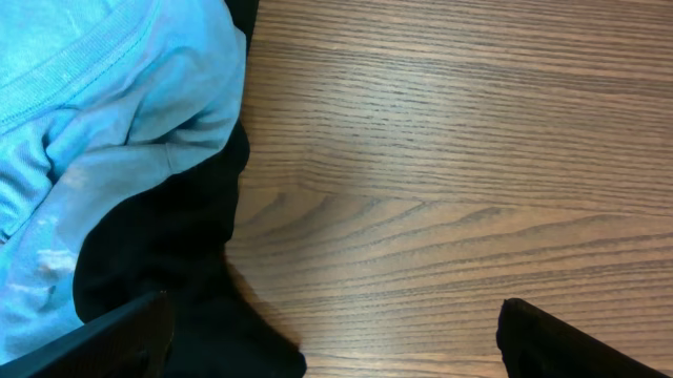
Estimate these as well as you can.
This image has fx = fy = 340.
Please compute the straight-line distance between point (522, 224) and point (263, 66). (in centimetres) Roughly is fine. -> 20
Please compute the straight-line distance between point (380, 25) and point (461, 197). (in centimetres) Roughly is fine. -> 12
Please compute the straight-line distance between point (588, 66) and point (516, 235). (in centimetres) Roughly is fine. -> 12
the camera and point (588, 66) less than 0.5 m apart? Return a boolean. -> true
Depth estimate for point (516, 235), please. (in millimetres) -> 240
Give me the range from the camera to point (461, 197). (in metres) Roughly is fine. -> 0.23
